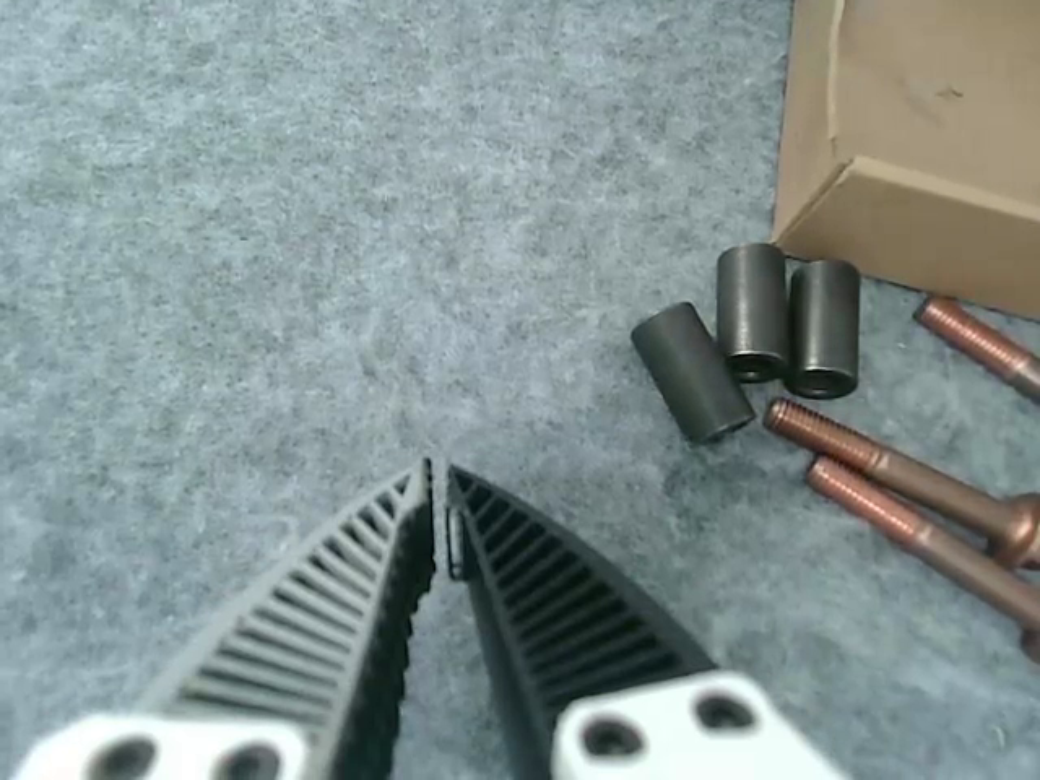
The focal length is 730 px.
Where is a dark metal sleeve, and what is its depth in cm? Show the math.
Location: (709, 407)
Endpoints: (656, 314), (724, 432)
Size in pixels = sqrt((724 - 656)^2 + (432 - 314)^2) = 136 px
Real size: about 3.1 cm
Distance = focal length * real size / size in pixels = 730 * 3.1 / 136 = 16.6 cm
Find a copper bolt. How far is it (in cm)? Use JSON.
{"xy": [940, 316], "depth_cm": 19.7}
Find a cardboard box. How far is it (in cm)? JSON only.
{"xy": [912, 142], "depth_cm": 22.8}
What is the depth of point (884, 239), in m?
0.186
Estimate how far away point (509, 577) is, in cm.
10.5
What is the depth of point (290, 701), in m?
0.081
